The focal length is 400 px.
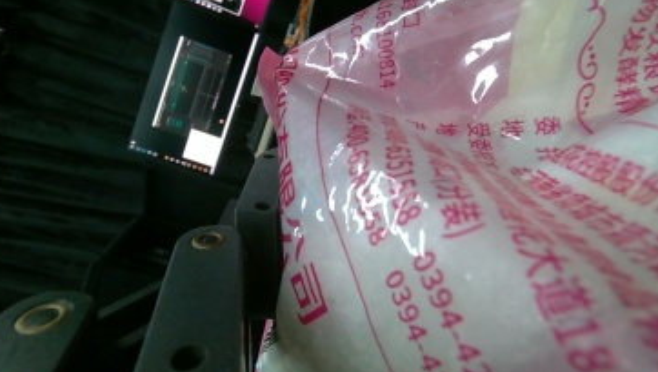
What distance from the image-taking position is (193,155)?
151.3 cm

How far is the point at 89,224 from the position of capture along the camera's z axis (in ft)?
5.997

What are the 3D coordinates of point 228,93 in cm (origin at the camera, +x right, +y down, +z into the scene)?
(-37.7, -34.7, 147.0)

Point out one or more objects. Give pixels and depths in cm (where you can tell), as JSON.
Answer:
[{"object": "bag", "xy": [508, 215]}, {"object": "lit monitor", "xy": [193, 98], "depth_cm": 145.7}]

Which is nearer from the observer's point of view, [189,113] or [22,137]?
[189,113]

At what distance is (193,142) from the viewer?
150.0cm

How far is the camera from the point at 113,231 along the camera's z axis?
1.844m

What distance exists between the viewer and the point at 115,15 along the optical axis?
5.366ft

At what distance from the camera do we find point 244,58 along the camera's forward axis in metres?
1.449

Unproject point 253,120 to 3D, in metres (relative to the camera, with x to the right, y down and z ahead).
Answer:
(-0.289, -0.251, 1.512)

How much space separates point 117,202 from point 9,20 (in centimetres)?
85.1

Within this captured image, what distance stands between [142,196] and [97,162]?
0.815 ft

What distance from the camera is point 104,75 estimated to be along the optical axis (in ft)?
5.546

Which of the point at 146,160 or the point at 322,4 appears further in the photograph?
the point at 146,160

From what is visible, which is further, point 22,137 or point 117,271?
point 22,137

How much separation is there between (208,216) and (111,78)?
0.730m

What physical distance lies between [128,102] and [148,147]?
0.394 metres

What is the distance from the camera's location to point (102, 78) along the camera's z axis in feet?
5.558
